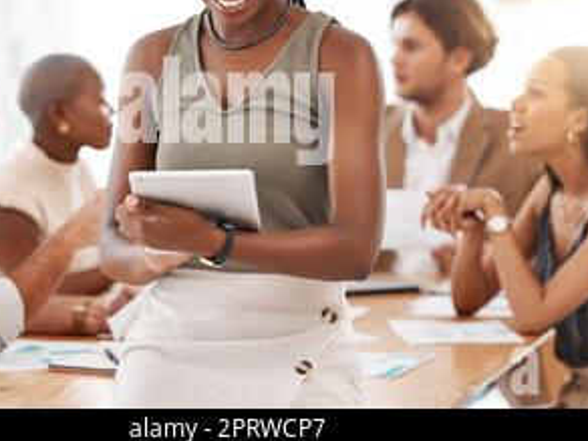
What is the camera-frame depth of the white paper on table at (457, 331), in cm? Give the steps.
Edges: (393, 331), (515, 331)
Real span parallel to the image plane ≈ 24.3 cm
Span in pixels = 515 − 393 = 122 px
Focal length ≈ 2500 px
Depth = focal length × real span / span in pixels = 2500 × 24.3 / 122 = 498.0 cm
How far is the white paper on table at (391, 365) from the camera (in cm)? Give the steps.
Edges: (358, 356), (434, 356)
Real span parallel to the image plane ≈ 13.3 cm
Span in pixels = 434 − 358 = 76 px
Depth = focal length × real span / span in pixels = 2500 × 13.3 / 76 = 437.5 cm
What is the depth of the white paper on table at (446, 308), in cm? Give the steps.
Edges: (409, 305), (508, 305)
Real span parallel to the image plane ≈ 21.6 cm
Span in pixels = 508 − 409 = 99 px
Depth = focal length × real span / span in pixels = 2500 × 21.6 / 99 = 545.5 cm
